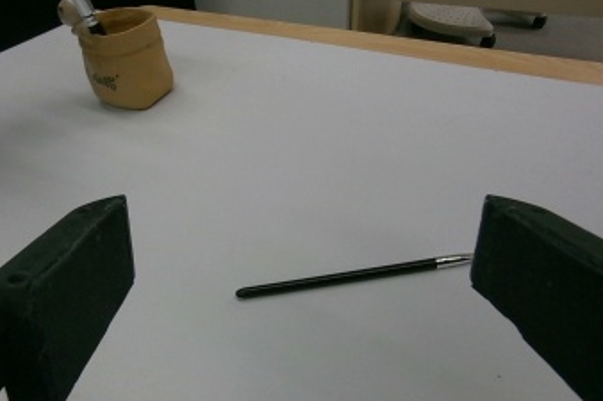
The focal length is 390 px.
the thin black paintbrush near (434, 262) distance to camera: 0.220 meters
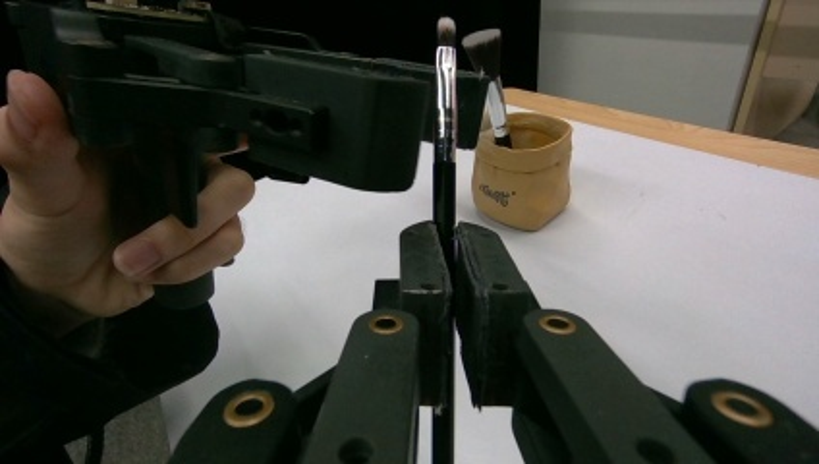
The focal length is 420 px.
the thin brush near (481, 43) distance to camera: 0.281 meters
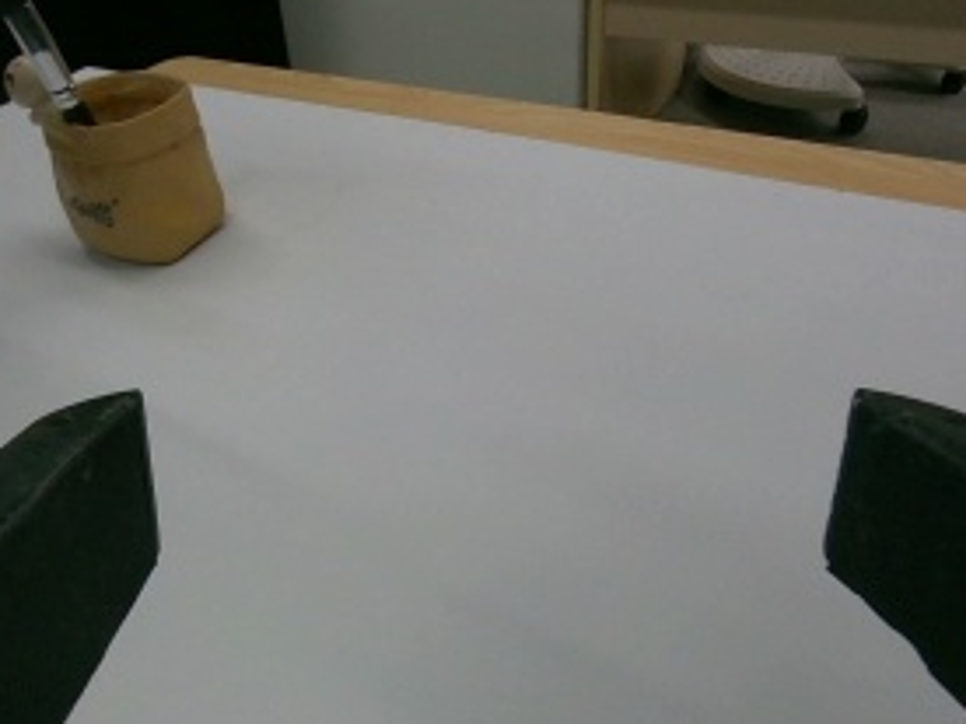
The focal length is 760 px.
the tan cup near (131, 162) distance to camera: 0.359 meters
